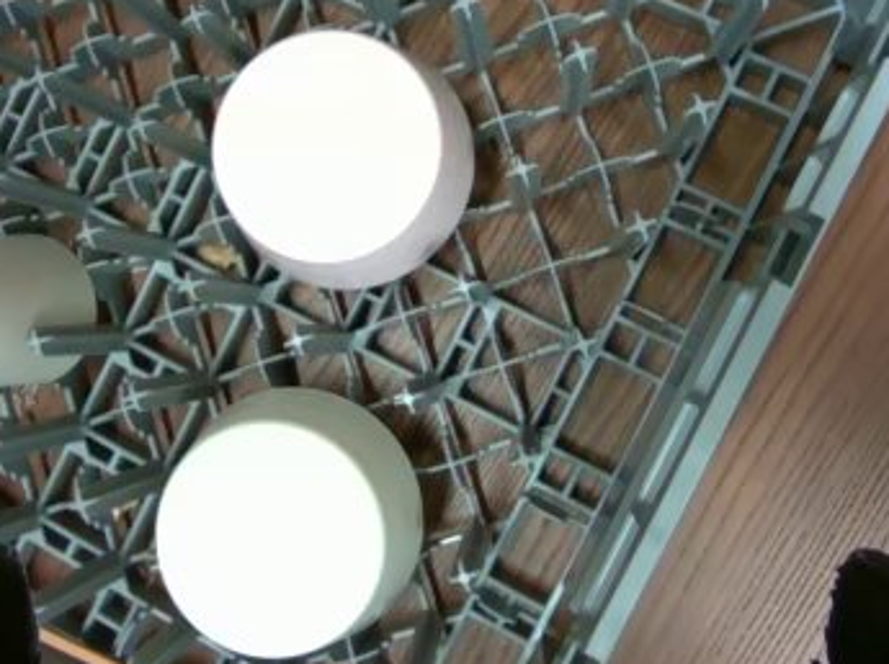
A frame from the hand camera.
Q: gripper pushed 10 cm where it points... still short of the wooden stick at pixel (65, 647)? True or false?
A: true
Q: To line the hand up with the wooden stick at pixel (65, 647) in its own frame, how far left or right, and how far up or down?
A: left 18.4 cm, then down 26.7 cm
